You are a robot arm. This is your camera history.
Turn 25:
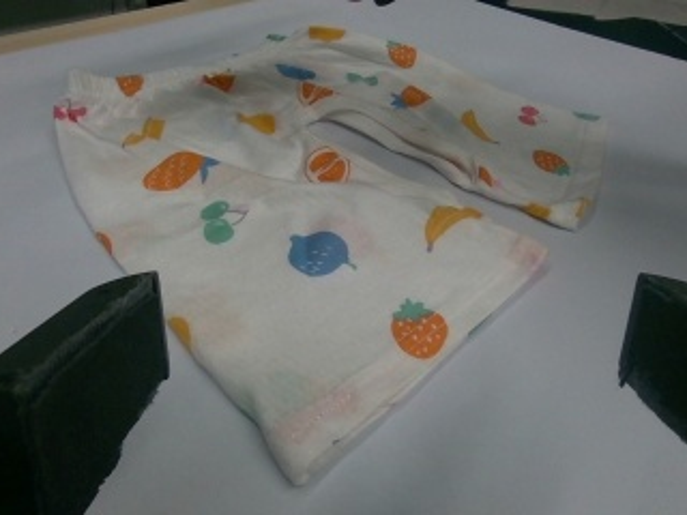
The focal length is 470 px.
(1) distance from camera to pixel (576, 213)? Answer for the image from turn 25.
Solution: around 25.5 centimeters
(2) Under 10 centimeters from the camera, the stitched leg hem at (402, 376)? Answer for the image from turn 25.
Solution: no
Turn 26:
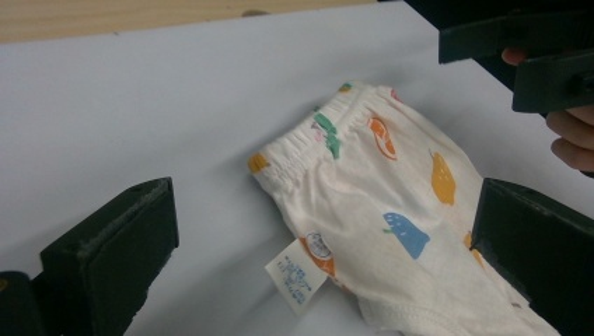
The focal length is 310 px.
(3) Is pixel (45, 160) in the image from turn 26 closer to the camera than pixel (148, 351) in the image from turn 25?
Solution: no
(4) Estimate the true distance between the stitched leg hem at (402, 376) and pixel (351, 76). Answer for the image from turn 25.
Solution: around 26.9 centimeters
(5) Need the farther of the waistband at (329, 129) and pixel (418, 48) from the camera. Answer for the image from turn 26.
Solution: pixel (418, 48)
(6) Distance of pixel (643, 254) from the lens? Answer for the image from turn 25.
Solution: around 24.5 centimeters
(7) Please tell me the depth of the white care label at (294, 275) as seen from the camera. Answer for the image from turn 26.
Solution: around 12.7 centimeters
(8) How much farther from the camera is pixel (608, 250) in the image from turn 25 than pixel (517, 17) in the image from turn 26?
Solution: 4.4 centimeters
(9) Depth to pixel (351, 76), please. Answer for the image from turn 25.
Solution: around 36.7 centimeters
